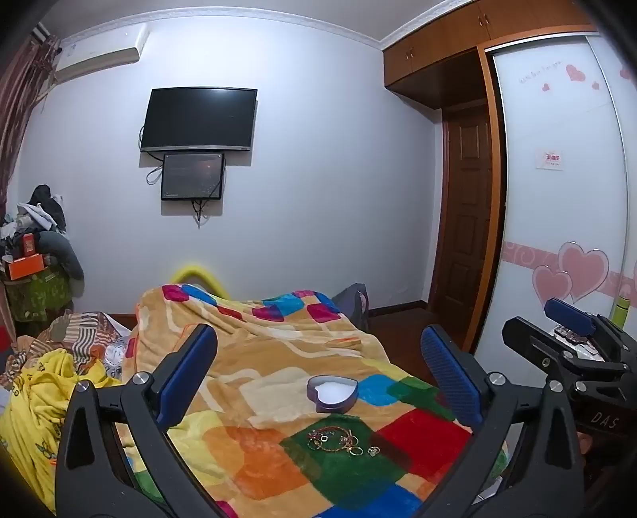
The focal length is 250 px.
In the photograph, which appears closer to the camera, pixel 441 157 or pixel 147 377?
pixel 147 377

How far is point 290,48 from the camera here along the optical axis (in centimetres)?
134.7

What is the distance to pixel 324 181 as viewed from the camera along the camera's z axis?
1687mm

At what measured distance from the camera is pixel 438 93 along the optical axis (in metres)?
1.582

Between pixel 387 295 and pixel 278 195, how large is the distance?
129.7 centimetres

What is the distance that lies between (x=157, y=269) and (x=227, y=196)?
68.0 centimetres

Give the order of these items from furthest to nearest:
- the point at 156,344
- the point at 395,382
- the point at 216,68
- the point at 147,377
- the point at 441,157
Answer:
the point at 441,157 > the point at 216,68 > the point at 156,344 > the point at 395,382 > the point at 147,377

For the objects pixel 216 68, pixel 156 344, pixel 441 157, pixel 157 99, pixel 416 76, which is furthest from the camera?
pixel 441 157

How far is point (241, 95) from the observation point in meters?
1.259

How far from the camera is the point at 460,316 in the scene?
6.132ft

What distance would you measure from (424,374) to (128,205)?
7.124 feet

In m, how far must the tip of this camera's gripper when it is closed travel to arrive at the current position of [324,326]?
0.792

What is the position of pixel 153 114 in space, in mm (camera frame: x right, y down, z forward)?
(-1026, -882, 1065)

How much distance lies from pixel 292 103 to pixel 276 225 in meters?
0.882

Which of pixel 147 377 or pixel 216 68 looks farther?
pixel 216 68

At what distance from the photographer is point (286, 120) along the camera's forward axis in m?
1.488

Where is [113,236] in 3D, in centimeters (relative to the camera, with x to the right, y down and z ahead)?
(-135.1, -13.2, 118.6)

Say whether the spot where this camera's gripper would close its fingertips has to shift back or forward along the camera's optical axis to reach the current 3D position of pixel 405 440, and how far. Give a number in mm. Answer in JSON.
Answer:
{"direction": "forward", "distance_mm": 169}

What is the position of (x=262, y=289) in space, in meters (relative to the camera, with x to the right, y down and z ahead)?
(-0.393, 0.230, 1.678)

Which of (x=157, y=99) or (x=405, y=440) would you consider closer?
(x=405, y=440)

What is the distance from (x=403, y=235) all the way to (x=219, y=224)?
4.954 feet

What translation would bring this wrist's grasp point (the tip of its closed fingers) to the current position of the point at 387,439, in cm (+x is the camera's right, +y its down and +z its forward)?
(11.3, 26.4, 17.7)

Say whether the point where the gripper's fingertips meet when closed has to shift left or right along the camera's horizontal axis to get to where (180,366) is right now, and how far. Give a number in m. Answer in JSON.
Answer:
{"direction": "left", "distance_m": 0.055}

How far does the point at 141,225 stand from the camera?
1262 mm

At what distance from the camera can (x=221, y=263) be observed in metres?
1.532

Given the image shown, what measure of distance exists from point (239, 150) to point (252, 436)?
149.5 cm

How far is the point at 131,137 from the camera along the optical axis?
1.099 m
